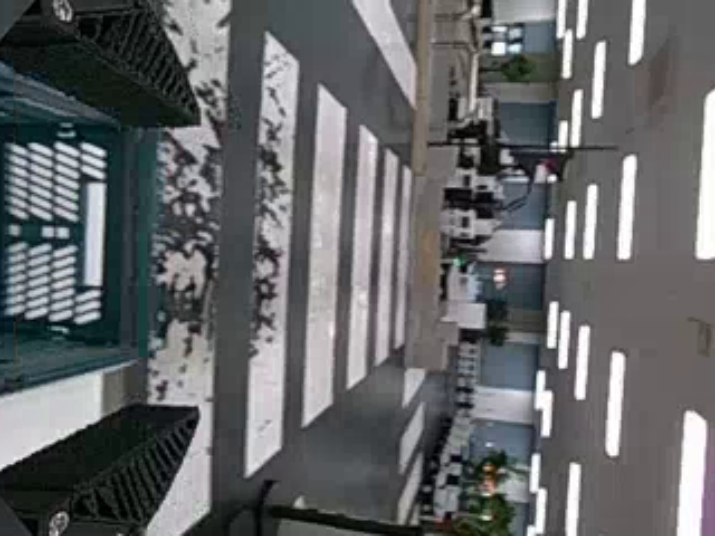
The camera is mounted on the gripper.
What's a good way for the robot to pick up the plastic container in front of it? Grip it firmly by the rim.
What's the camera depth reading for the spot at pixel 322,286? 3.40 metres
how far away is the crate at 135,246 from the camera in this shot 0.41 metres
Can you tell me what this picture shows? A sideways view of a large indoor space with rows of ceiling lights, a grey floor with white stripes, and a teal plastic crate between two black gripper fingers.
Along the viewing direction, how far away is the spot at pixel 485,208? 9.42 metres
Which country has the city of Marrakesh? Marrakesh is in Morocco.
